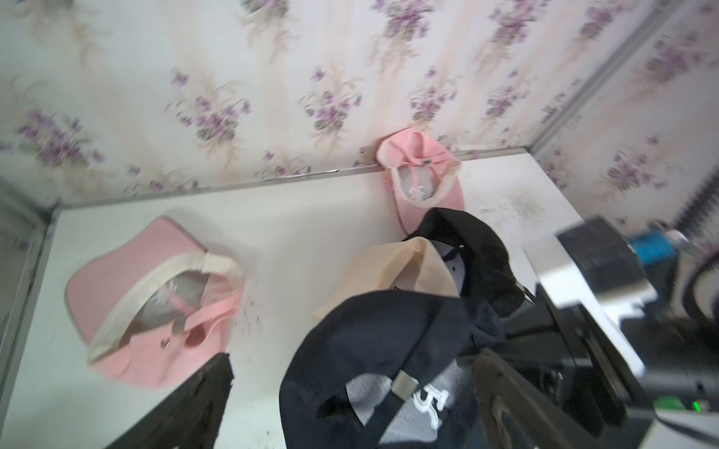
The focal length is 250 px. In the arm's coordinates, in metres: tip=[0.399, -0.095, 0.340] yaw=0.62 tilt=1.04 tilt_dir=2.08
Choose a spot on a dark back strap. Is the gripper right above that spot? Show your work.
Dark back strap: pixel (382, 416)
Spot straight below the gripper: (327, 378)
Gap right in the image ≈ 0.046 m
Gap up in the image ≈ -0.024 m
Image right, in the arm's axes = (cos(yaw), sin(yaw)) = (cos(0.62), sin(0.62)) = (0.814, 0.581)
Image up, in the arm's axes = (-sin(yaw), cos(yaw)) = (-0.581, 0.814)
Move = gap right × image right + gap up × image up = 0.046 × (0.814, 0.581) + (-0.024) × (-0.581, 0.814) = (0.051, 0.007) m
Target = tip + move = (0.399, -0.095) + (0.051, 0.007) = (0.450, -0.088) m
Length of the move = √(0.051² + 0.007²) = 0.051 m
Lined up (within 0.02 m)? 0.051 ≥ 0.02, so no
